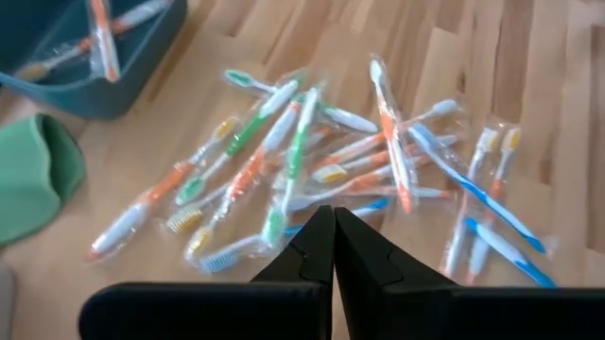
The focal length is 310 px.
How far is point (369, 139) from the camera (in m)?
0.327
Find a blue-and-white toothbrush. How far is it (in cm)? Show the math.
Pixel: (423, 136)
Edge pixels: (412, 125), (537, 251)
Apparent span = √((537 − 412)² + (251 − 125)²) = 177 px
True span ≈ 18.6 cm
Distance from the camera = focal length × true span / apparent span = 310 × 18.6 / 177 = 32.6 cm
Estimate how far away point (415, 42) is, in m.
0.389
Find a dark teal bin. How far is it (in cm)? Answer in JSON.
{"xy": [43, 24], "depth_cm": 31.2}
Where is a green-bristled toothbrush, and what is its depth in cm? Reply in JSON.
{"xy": [192, 189], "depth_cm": 28.3}
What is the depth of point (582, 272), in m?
0.316
